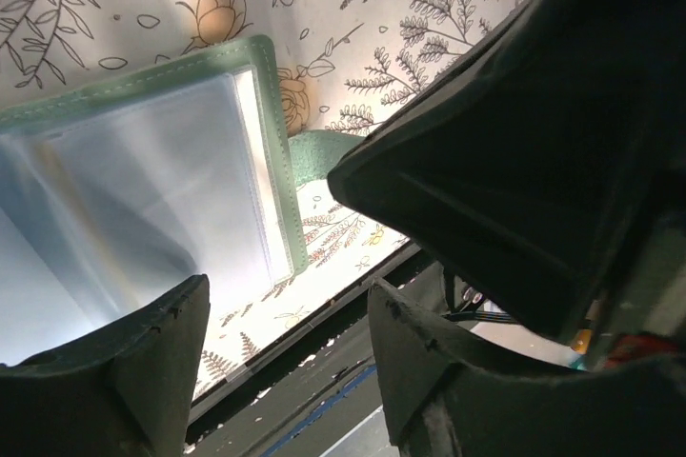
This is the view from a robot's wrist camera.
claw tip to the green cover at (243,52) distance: 0.080 metres
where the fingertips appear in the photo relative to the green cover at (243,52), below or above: below
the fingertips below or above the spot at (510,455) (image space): above
